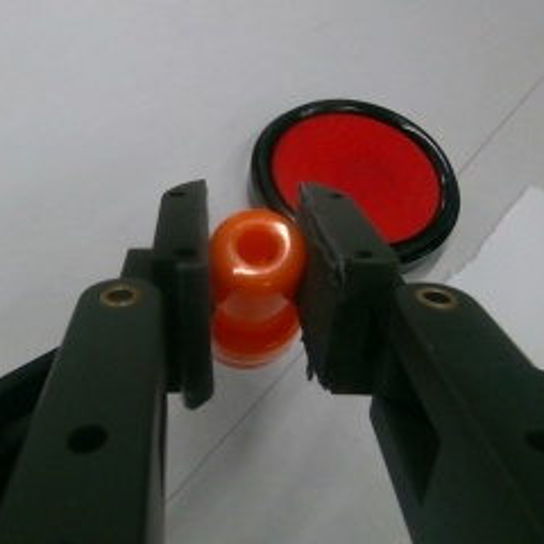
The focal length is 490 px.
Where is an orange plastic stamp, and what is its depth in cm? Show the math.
Pixel: (255, 241)
Edge pixels: (258, 209), (258, 366)
Span in the image = 366 - 209 = 157 px
Physical span ≈ 3.4 cm
Depth = focal length * physical span / span in the image = 490 * 3.4 / 157 = 10.6 cm
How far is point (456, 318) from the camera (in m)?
0.072
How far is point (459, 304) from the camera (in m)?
0.075
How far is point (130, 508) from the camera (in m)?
0.044
